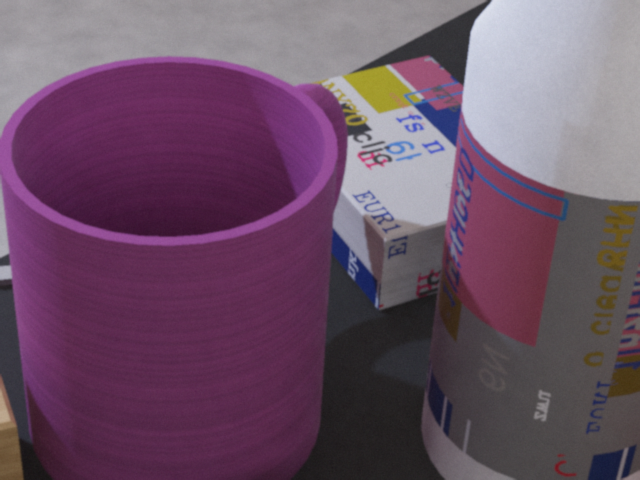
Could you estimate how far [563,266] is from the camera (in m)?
0.315

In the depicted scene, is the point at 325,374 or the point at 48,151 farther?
the point at 325,374

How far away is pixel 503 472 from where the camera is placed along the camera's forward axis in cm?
36.0

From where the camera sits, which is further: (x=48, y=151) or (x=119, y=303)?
(x=48, y=151)

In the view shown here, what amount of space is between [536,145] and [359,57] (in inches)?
59.38

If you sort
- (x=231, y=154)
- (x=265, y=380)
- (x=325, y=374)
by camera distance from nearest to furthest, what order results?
(x=265, y=380), (x=231, y=154), (x=325, y=374)

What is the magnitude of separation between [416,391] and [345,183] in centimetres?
7.2

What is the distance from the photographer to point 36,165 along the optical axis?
357 millimetres

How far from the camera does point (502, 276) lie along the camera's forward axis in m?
0.327

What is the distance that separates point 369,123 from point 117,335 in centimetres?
16.6

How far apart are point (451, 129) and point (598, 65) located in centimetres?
17.3

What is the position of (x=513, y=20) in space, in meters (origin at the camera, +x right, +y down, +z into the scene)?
(0.042, -0.048, 0.305)

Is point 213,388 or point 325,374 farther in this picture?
point 325,374

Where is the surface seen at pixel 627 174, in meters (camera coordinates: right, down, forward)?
(0.066, -0.014, 0.298)

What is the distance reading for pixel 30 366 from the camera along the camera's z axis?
0.354 meters

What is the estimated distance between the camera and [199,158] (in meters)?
0.386

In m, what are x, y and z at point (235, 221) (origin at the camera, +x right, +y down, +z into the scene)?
(-0.024, -0.005, 0.396)

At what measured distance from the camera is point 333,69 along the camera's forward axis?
176.8 cm

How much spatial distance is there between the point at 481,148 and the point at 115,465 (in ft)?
0.401

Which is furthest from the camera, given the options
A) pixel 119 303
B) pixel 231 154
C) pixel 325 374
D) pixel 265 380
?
pixel 325 374

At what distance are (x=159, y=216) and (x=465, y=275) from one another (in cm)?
10.2

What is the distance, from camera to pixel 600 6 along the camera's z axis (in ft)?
0.951

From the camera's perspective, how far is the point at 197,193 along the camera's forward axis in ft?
1.292
